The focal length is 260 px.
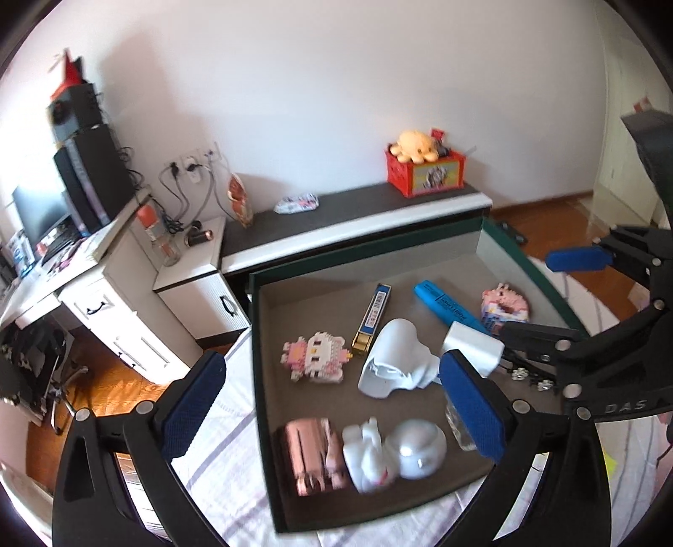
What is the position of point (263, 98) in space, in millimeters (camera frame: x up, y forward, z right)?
(725, 844, -274)

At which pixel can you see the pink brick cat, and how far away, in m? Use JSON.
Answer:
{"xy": [316, 358], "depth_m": 0.209}

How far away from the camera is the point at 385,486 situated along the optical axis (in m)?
0.12

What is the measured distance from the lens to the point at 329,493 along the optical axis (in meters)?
0.14

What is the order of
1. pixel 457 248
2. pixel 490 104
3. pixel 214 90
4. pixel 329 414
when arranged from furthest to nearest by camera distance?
pixel 490 104
pixel 214 90
pixel 457 248
pixel 329 414

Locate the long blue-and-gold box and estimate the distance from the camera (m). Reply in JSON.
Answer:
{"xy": [372, 318], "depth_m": 0.237}

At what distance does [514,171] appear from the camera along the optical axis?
133.2 centimetres

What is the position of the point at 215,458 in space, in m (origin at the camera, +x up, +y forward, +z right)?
(-0.162, 0.172, -0.102)

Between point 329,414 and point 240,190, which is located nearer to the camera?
point 329,414

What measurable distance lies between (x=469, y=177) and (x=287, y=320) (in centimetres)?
149.8

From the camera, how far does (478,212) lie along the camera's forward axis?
1.00m

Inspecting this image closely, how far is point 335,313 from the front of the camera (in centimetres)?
27.4

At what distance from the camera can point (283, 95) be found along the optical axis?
857 mm

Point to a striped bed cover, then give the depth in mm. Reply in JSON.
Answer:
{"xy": [219, 459], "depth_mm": 172}

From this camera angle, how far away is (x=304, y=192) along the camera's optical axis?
3.817 feet

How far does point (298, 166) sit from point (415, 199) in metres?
0.53

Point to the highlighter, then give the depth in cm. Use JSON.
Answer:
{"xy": [448, 305], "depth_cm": 23.9}

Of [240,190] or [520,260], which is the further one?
[240,190]

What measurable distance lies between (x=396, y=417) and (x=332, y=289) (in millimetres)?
155

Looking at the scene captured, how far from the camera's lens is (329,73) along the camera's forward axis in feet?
2.73

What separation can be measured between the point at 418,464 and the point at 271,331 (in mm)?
185
